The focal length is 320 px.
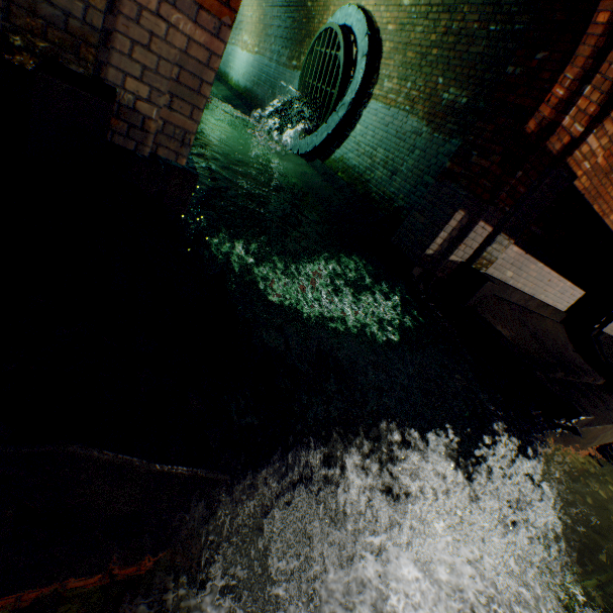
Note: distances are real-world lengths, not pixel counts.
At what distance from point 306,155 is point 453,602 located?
10608 mm

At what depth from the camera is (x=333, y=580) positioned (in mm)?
5271

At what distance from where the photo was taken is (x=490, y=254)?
462 centimetres

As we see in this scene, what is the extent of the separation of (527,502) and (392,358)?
393 inches

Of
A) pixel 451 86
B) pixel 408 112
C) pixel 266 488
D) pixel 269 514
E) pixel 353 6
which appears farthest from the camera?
pixel 353 6

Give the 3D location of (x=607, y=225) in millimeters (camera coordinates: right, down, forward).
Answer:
(5178, -1398, 5617)

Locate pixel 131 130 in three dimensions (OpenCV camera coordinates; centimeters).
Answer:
(-123, -124, 225)

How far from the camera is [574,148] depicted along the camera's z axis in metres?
3.82

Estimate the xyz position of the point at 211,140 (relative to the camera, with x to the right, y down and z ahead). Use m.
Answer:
(-2.05, -3.57, 6.91)

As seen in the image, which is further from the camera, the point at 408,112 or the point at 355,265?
the point at 408,112

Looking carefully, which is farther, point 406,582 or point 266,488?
point 406,582

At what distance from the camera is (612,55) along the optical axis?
328 centimetres

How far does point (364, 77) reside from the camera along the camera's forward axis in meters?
6.97

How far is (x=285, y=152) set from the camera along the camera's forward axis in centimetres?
896

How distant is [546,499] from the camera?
1040 centimetres

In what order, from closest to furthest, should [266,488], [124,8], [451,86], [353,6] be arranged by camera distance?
[266,488] → [124,8] → [451,86] → [353,6]

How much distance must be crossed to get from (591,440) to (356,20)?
930 cm

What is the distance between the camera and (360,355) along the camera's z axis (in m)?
3.10

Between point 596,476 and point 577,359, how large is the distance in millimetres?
6323

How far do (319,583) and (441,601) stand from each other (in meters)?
3.42

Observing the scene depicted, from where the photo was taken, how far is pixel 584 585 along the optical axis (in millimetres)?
6470

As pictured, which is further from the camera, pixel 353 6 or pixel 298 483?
pixel 353 6

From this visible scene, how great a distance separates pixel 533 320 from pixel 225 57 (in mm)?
20788
